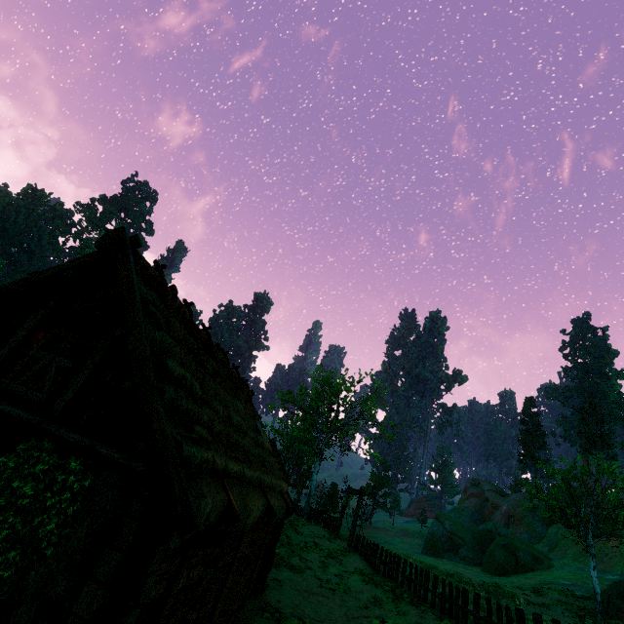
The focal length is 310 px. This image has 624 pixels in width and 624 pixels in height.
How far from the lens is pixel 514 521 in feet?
142

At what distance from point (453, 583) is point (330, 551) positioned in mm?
8581

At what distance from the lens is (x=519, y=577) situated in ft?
99.5

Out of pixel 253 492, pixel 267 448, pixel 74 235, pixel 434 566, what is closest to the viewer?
pixel 253 492

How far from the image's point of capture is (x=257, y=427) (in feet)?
45.9

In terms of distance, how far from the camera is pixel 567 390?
67.1 metres

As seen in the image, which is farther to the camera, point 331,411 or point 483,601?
point 331,411

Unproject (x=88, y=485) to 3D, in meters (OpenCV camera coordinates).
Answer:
(-3.55, 2.74, 4.95)

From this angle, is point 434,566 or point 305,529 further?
point 434,566

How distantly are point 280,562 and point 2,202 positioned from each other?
287 feet

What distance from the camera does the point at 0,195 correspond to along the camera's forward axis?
2945 inches

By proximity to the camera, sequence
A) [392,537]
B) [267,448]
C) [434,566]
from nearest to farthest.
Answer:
[267,448]
[434,566]
[392,537]

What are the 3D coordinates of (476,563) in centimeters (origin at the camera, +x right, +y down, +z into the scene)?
(1840, 2811, 3494)

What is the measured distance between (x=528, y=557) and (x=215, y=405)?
136ft

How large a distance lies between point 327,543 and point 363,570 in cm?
447

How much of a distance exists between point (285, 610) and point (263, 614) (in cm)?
171

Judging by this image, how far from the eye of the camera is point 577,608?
2177 cm

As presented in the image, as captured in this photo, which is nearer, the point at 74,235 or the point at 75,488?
the point at 75,488

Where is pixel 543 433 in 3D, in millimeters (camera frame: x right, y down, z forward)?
(39545, 20730, 53281)

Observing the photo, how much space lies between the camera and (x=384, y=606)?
13.5 metres

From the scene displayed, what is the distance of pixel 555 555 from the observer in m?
35.1

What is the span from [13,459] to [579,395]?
86.6 meters

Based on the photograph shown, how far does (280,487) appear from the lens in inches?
523
